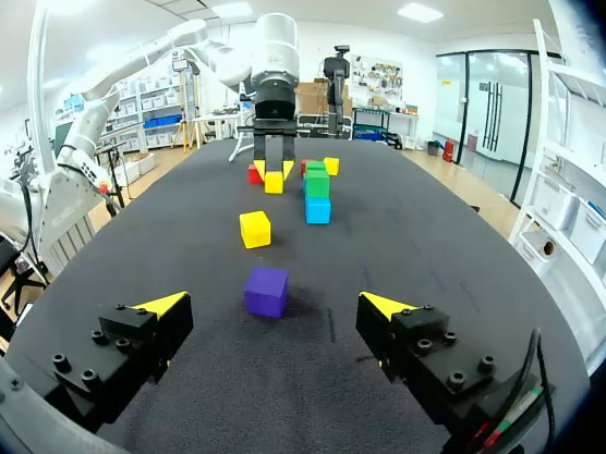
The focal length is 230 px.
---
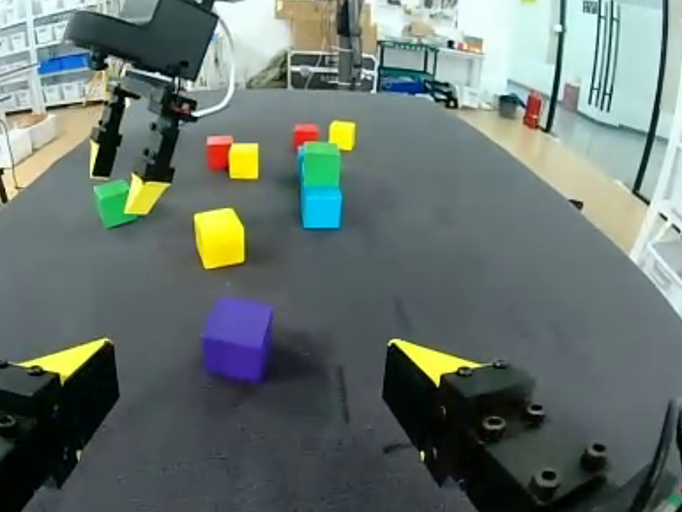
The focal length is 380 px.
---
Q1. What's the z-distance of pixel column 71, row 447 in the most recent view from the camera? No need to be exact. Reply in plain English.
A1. The camera is separated from pixel column 71, row 447 in the most recent view by 6 centimetres.

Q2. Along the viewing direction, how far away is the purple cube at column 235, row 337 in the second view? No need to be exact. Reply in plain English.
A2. In camera coordinates, the purple cube at column 235, row 337 in the second view has a depth of 17 centimetres.

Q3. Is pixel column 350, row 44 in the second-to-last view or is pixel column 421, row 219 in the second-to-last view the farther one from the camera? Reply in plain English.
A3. For pixel column 350, row 44 in the second-to-last view versus pixel column 421, row 219 in the second-to-last view, the deeper object is pixel column 350, row 44 in the second-to-last view.

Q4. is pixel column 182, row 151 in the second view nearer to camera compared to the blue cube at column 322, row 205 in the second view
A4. No

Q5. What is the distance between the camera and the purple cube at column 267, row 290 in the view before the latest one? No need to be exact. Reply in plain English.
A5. The camera's distance to the purple cube at column 267, row 290 in the view before the latest one comes out to 17 centimetres.

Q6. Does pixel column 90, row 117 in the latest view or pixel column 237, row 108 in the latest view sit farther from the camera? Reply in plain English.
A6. Comparing pixel column 237, row 108 in the latest view and pixel column 90, row 117 in the latest view, the more distant object is pixel column 90, row 117 in the latest view.

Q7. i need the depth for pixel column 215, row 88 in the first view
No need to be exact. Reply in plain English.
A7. The camera is separated from pixel column 215, row 88 in the first view by 372 centimetres.

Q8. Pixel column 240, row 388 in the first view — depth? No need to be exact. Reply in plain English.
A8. The range from the camera to pixel column 240, row 388 in the first view is 13 centimetres.

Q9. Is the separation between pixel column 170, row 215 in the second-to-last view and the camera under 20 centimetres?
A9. No

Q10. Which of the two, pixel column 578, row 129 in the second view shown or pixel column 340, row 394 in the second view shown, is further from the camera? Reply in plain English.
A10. Measured from the camera, the farther of pixel column 578, row 129 in the second view shown and pixel column 340, row 394 in the second view shown is pixel column 578, row 129 in the second view shown.

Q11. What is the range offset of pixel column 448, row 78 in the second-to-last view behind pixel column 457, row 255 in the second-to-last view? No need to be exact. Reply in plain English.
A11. Along the viewing axis, pixel column 448, row 78 in the second-to-last view lies beyond pixel column 457, row 255 in the second-to-last view by 309 centimetres.

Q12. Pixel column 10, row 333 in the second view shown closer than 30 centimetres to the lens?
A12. Yes

